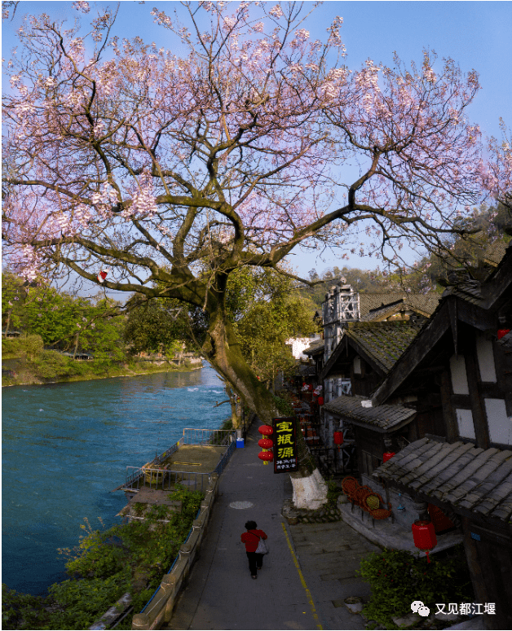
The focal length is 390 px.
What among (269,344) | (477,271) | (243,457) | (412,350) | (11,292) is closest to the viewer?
(477,271)

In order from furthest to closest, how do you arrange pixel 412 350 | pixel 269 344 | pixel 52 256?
pixel 269 344, pixel 52 256, pixel 412 350

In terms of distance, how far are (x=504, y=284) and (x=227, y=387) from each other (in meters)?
27.3

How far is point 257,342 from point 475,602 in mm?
20602

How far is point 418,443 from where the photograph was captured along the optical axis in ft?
23.2

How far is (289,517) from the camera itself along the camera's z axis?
504 inches

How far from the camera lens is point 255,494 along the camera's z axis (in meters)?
15.9

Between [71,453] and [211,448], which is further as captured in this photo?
[71,453]

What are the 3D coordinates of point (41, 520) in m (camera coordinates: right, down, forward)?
(-11.06, 10.61, 20.03)

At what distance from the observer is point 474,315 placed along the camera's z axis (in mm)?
5152

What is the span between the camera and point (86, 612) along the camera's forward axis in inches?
346

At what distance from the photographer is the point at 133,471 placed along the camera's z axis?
25.5m

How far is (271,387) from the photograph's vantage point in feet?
139

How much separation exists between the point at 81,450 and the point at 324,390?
20.7 m

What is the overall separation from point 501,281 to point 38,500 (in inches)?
1019

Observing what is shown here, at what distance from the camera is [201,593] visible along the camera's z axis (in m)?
8.72

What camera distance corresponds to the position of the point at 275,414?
12.7 metres

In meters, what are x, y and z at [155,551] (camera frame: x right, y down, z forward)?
(-3.12, 7.32, 12.00)

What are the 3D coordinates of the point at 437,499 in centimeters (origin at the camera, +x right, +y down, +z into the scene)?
(235, 238, 502)

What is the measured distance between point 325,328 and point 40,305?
39.9 ft

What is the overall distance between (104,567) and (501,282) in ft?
43.5

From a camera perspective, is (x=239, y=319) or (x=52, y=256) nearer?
(x=52, y=256)

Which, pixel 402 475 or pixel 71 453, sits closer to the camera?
pixel 402 475
